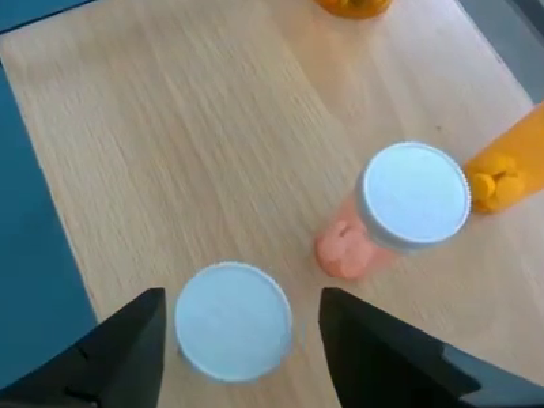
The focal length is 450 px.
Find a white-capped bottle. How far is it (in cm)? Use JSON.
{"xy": [231, 318], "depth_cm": 9.8}
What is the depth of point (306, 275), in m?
0.163
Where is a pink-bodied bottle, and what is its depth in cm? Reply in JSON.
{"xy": [412, 199], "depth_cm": 10.5}
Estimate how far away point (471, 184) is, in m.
0.164
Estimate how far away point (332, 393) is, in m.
0.152
